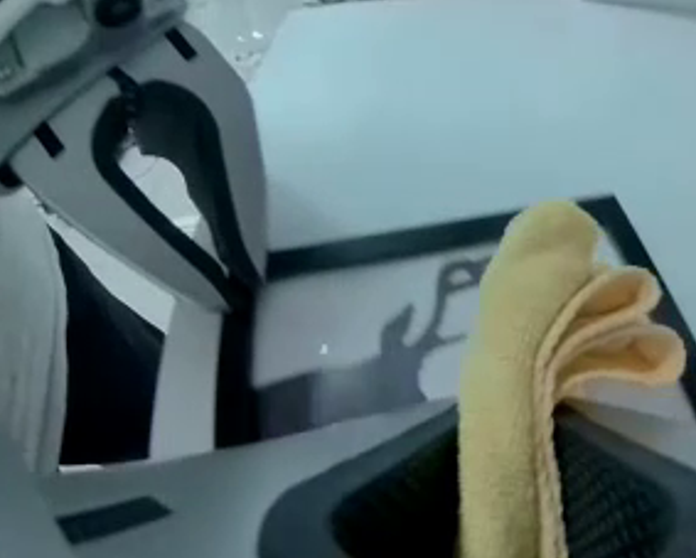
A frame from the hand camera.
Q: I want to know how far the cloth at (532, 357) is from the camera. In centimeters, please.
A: Close to 9.1 cm.
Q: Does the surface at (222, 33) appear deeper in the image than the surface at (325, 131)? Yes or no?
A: Yes
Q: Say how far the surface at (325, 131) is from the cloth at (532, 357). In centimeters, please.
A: ~21.0 cm
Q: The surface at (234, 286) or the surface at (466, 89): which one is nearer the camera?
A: That's the surface at (234, 286).
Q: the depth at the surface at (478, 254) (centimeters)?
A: The camera is 16.8 cm from the surface at (478, 254).
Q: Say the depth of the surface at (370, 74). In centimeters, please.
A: Roughly 27.8 cm.
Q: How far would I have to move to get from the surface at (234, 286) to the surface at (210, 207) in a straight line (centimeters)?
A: About 3.5 cm.
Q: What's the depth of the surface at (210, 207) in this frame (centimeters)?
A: Estimated at 17.1 cm.
